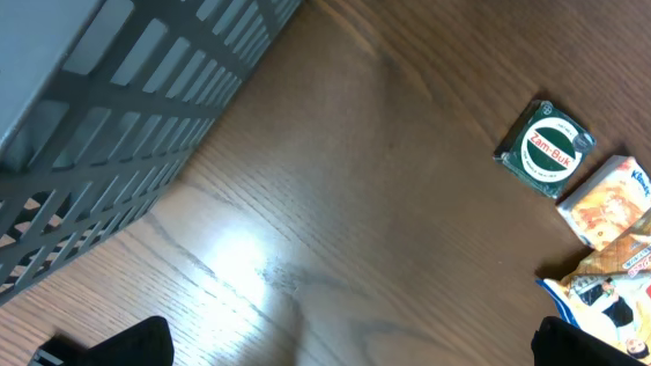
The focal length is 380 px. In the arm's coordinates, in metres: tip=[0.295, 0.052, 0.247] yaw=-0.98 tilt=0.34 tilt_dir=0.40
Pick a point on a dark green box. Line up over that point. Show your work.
Dark green box: at (546, 146)
Where the gripper would land: (329, 209)
Gap right in the image ≈ 0.188 m
Gap up in the image ≈ 0.059 m
Image right, in the arm's axes = (cos(yaw), sin(yaw)) = (cos(-0.98), sin(-0.98)) = (0.557, -0.830)
Image up, in the arm's axes = (-sin(yaw), cos(yaw)) = (0.830, 0.557)
Move = gap right · image right + gap up · image up = 0.188 · (0.557, -0.830) + 0.059 · (0.830, 0.557) = (0.154, -0.123) m
Goal = tip + move = (0.295, 0.052) + (0.154, -0.123) = (0.449, -0.071) m
Length of the move = √(0.154² + (-0.123)²) = 0.197 m
Lined up before the move (within 0.02 m)? 0.197 ≥ 0.02, so no
